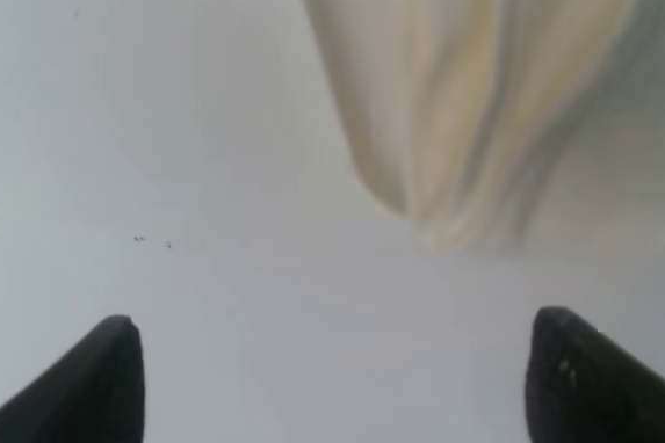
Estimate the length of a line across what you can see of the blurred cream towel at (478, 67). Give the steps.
Physical size: about 7.1 cm
Edge pixels: (394, 67), (615, 67)
Size in the image = 615 - 394 = 221 px
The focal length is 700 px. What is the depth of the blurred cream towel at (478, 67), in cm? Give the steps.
Distance = focal length * physical size / size in the image = 700 * 7.1 / 221 = 22.5 cm
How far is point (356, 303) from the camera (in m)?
0.22
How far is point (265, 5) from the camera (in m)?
0.20
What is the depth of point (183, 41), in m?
0.20
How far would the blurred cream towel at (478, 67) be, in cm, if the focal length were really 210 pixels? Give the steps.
Distance = focal length * physical size / size in the image = 210 * 7.1 / 221 = 6.7 cm
